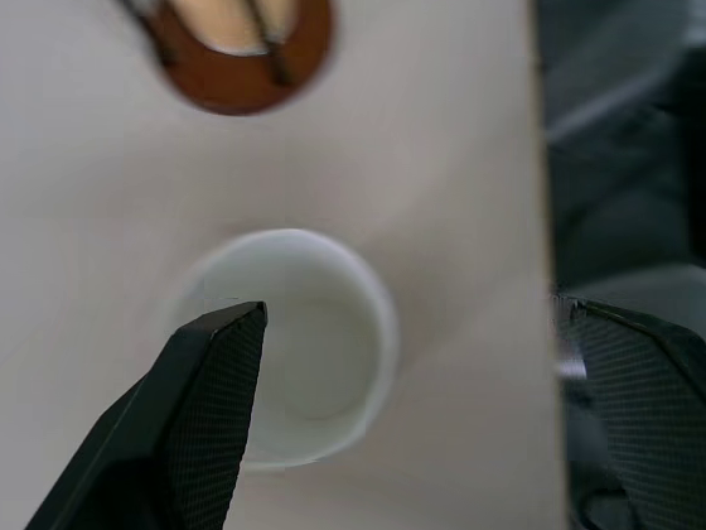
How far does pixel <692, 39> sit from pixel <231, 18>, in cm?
33.1 centimetres
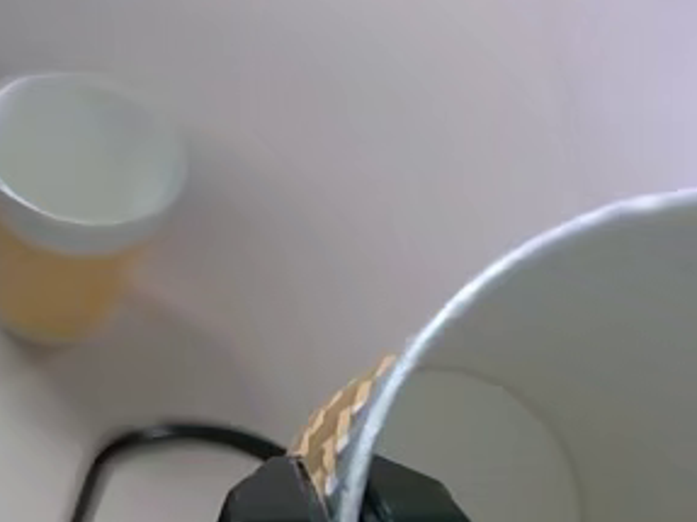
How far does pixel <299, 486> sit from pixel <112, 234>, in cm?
26.3 centimetres
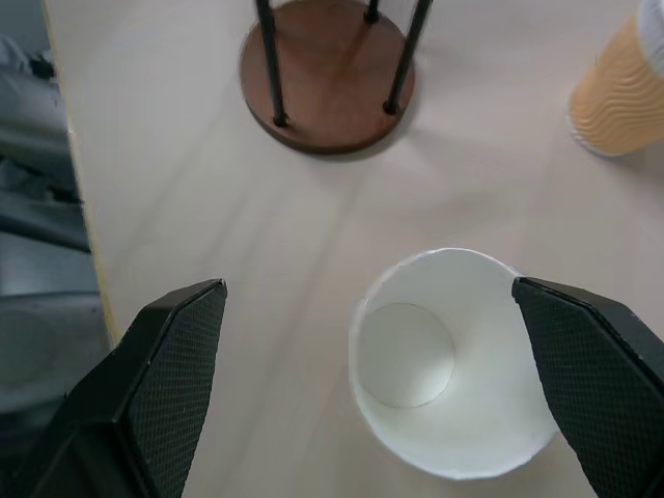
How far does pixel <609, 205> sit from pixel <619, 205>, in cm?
0.7 centimetres
